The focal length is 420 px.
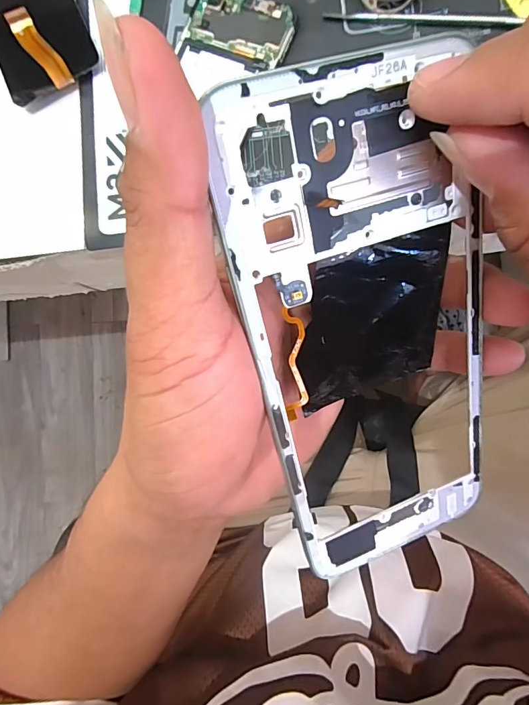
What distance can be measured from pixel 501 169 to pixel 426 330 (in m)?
0.064

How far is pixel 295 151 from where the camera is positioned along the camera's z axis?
0.101 meters

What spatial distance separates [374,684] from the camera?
239mm

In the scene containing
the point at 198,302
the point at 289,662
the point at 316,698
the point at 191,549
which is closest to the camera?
the point at 198,302

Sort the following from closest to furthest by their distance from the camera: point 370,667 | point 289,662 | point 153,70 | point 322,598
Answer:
point 153,70 < point 289,662 < point 370,667 < point 322,598

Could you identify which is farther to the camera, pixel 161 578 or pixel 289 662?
pixel 289 662

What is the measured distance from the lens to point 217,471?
0.397ft

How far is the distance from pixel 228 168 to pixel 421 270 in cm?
6.7

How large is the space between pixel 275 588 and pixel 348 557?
164mm

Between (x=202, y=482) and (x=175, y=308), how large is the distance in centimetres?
5.3

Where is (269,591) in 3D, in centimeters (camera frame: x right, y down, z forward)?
(0.4, 16.8, 29.6)

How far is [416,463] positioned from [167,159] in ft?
1.417

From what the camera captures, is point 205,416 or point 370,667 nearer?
point 205,416

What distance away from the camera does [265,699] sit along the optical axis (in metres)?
0.199

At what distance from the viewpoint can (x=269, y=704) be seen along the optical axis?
0.196 meters

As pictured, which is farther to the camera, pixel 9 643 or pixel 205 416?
pixel 9 643

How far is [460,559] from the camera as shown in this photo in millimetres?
288

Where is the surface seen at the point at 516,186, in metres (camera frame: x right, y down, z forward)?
(0.057, -0.037, 0.092)

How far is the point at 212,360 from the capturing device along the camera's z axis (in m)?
0.105

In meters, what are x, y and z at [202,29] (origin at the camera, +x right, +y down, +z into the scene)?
(-0.043, -0.223, 0.285)

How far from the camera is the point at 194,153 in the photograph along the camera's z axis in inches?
3.42

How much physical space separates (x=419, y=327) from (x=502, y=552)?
1.207ft

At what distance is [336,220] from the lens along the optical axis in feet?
0.362
